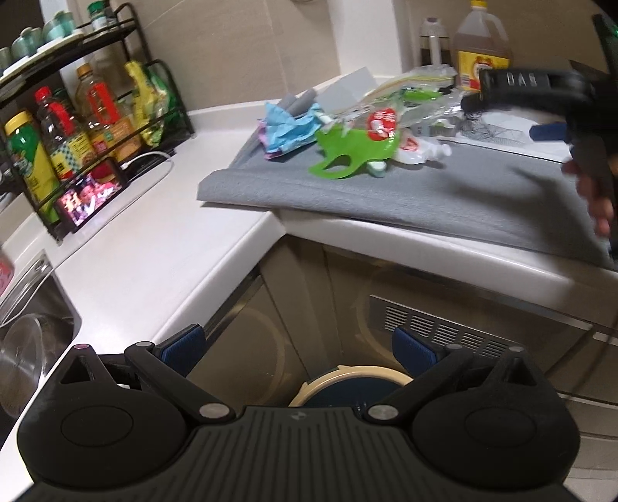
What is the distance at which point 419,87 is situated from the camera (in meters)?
0.301

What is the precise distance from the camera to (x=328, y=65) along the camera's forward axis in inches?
20.60

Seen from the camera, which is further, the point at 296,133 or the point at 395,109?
the point at 296,133

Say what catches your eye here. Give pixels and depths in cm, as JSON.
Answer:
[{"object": "crumpled blue wrapper", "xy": [287, 129], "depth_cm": 37.1}, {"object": "round bin", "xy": [347, 384], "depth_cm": 50.5}, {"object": "lit phone", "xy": [90, 201], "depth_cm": 44.1}, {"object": "sink", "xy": [56, 297], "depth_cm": 30.5}, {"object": "grey mat", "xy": [386, 193], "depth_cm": 25.7}]

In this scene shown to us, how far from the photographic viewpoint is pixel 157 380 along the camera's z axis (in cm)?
6.9

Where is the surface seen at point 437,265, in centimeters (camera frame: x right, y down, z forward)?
(12.4, 0.7, 24.3)

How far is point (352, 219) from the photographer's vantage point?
27.0 centimetres

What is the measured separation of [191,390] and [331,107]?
1.332 ft

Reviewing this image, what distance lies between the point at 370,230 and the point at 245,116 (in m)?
0.413

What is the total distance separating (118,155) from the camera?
48.1 cm

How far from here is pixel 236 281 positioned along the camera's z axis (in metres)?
0.290

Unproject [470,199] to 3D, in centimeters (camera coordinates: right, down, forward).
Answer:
(16.3, -5.7, 24.0)

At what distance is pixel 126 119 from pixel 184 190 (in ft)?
0.915

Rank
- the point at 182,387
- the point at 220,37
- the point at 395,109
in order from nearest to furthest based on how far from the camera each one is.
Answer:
the point at 182,387 → the point at 395,109 → the point at 220,37

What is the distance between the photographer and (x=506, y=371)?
7.1 cm

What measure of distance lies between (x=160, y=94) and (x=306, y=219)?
0.496 metres

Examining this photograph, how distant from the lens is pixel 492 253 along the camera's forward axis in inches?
8.10

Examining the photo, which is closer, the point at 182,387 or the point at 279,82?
the point at 182,387
